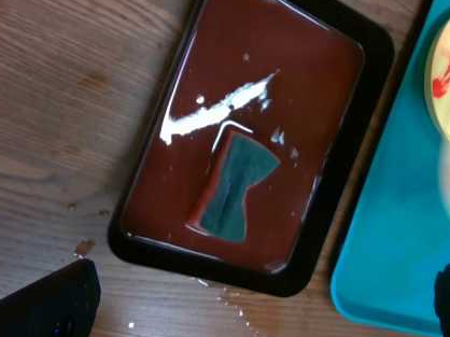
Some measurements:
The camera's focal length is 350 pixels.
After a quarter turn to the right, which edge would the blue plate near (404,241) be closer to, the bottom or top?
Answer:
bottom
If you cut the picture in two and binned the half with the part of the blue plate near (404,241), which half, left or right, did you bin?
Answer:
right
